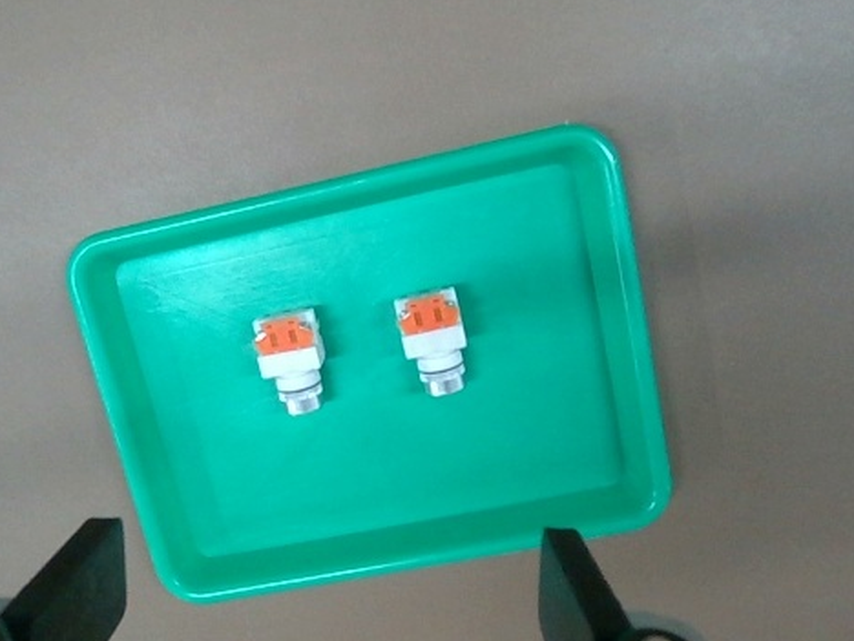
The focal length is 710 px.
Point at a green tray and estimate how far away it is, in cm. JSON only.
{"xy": [256, 497], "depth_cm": 47.7}
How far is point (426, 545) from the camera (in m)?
0.461
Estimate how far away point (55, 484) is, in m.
0.482
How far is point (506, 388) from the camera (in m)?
0.453
